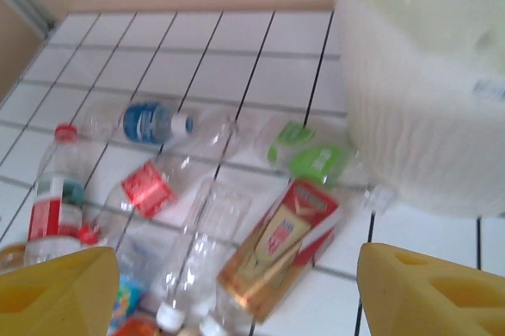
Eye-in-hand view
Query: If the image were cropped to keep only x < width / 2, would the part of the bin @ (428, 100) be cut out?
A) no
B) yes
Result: B)
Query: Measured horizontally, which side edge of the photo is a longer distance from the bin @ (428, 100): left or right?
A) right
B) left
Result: B)
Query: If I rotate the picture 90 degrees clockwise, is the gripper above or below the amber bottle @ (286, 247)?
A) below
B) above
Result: B)
